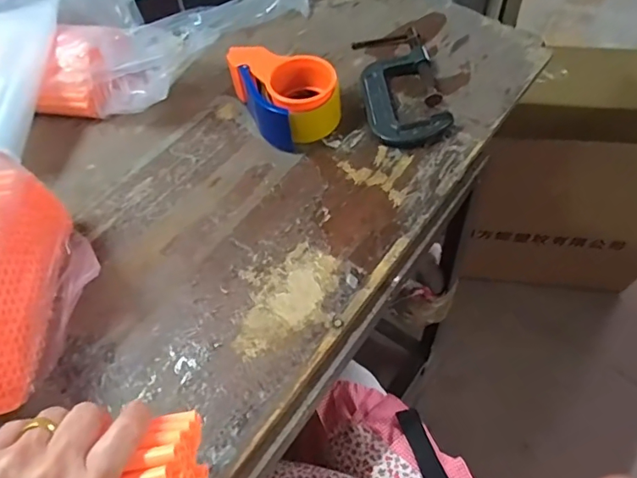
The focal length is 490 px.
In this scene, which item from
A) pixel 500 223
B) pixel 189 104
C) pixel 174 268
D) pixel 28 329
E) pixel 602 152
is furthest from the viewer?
pixel 500 223

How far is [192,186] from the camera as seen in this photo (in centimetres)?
56.3

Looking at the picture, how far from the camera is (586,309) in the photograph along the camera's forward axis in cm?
118.1

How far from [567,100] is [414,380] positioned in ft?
2.40

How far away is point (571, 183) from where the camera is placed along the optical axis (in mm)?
1009

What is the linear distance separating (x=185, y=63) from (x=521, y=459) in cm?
105.1

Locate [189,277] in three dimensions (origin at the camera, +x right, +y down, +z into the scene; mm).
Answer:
(-130, 39, 499)

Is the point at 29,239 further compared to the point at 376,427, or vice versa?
the point at 376,427

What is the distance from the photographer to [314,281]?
0.48 m

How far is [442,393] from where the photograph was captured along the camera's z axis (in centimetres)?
114.9

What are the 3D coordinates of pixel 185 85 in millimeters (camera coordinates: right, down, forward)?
(-175, -203, 652)

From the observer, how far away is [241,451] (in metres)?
0.41

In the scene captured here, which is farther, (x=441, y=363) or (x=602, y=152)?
(x=441, y=363)

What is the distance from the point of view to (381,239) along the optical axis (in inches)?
19.76

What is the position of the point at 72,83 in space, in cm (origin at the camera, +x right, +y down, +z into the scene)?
(-29.6, -18.7, 59.4)

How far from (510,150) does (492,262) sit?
283 mm

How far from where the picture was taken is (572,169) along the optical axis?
38.77 inches

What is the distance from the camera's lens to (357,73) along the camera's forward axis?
2.102ft

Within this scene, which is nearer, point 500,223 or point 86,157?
point 86,157

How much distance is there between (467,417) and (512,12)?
4.203 feet

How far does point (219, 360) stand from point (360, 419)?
186 mm

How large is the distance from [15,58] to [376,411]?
584mm

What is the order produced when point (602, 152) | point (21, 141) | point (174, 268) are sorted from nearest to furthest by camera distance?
1. point (174, 268)
2. point (21, 141)
3. point (602, 152)
